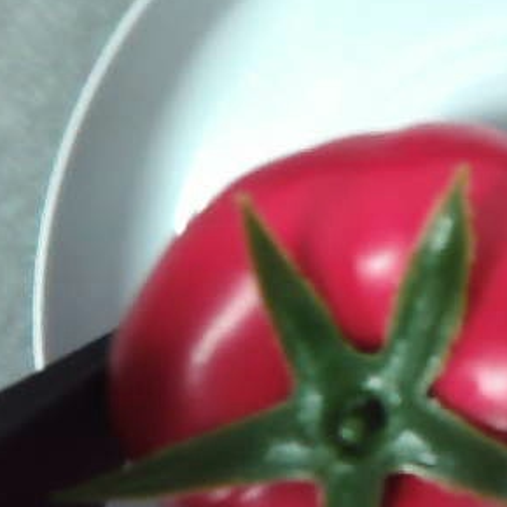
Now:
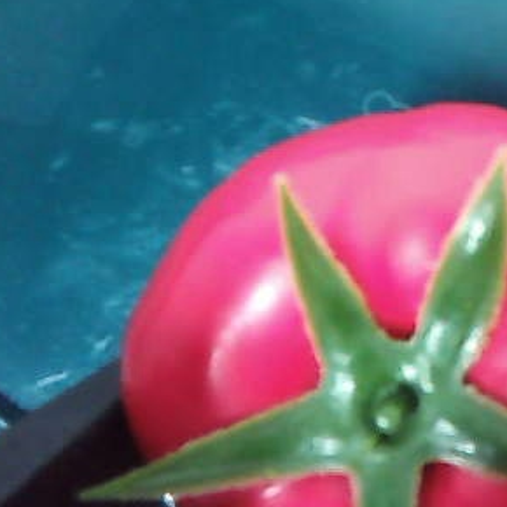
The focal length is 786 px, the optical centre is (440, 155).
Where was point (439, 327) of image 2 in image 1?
moved
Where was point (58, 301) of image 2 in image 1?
out of view
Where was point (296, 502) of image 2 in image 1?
moved
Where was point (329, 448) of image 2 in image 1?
moved
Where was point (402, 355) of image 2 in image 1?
moved
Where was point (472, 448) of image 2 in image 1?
moved
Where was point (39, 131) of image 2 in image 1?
out of view
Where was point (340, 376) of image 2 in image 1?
moved
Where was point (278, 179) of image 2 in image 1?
moved
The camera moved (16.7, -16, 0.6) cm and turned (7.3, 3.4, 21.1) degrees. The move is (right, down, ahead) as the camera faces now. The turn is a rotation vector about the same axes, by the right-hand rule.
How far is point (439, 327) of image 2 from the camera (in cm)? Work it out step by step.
Same point in image 1: it moved, so can't triangulate
Depth by eye: about 8.3 cm
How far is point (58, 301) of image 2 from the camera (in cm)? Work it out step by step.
Same point in image 1: out of view, so can't triangulate
Depth by eye: about 15.8 cm
